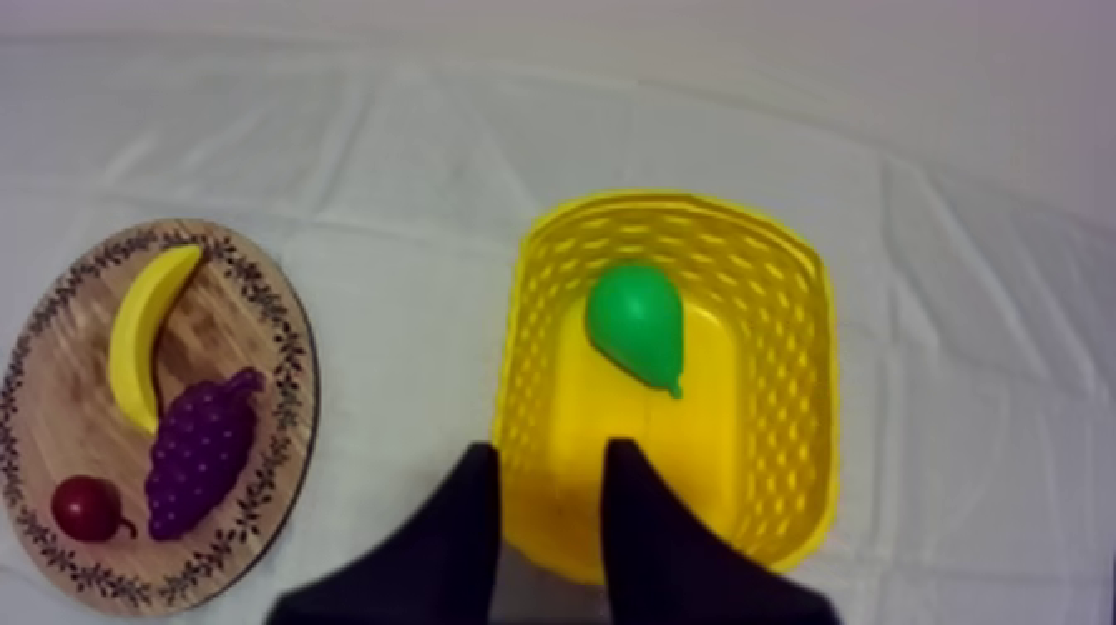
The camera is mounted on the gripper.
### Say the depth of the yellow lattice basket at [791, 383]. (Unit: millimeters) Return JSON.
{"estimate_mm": 371}

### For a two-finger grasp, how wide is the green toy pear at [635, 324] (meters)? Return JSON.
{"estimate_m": 0.060}

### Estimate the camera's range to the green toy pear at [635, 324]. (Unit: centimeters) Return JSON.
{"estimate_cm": 38.9}

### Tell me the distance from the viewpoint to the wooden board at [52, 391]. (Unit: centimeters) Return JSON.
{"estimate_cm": 38.6}

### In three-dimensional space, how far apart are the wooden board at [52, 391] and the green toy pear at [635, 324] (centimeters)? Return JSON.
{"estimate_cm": 45.5}

